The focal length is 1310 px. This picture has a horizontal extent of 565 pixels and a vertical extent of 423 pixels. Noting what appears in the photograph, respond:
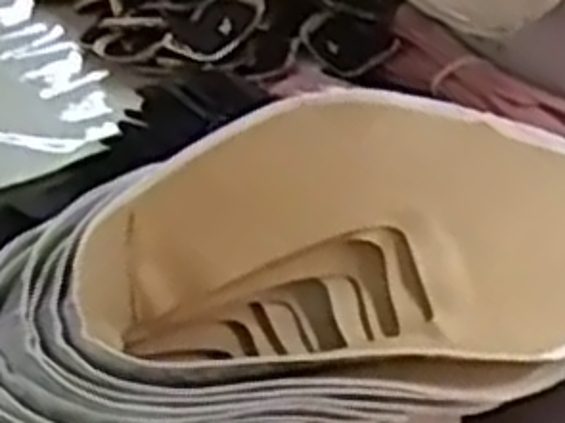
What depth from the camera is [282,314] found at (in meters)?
0.61

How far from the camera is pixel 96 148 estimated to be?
775mm

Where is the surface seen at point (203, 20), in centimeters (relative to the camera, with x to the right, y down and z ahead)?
(-4.8, -11.6, 81.1)

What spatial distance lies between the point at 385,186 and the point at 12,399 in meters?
0.20

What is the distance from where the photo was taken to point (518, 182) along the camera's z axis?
0.60 m

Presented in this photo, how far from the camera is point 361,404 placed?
523mm

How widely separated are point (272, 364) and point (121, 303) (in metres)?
0.10

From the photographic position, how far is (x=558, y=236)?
58.5cm

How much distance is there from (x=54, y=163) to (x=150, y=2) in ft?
0.47

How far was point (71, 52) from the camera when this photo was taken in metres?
0.89

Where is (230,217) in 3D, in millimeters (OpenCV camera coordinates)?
(-23, 3, 593)

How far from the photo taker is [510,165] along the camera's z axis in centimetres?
59.5

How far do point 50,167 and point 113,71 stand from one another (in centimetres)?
9.8

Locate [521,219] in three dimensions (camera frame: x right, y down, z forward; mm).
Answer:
(108, 4, 596)

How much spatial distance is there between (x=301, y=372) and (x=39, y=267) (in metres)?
0.12

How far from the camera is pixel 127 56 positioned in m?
0.84

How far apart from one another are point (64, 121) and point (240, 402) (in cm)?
38.1

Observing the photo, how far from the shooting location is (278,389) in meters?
0.49
